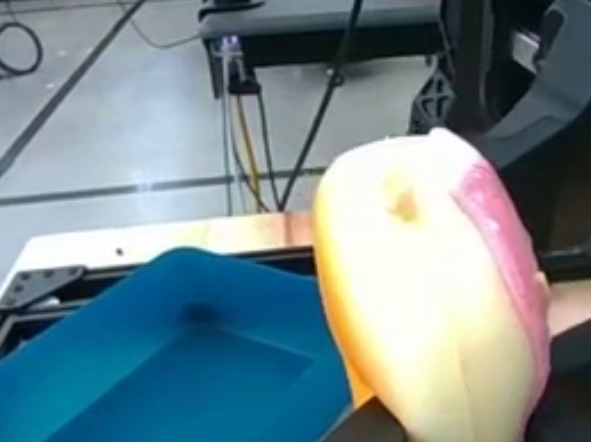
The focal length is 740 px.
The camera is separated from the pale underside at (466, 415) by 8.2 cm.
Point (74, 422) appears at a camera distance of 52.2 cm.
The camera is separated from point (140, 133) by 339.3 cm.
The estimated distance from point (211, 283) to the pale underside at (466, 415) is 51.1 cm.
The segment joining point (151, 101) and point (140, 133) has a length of 40.7 cm.
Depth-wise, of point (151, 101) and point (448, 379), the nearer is point (448, 379).
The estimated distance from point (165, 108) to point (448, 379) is 364.2 cm.
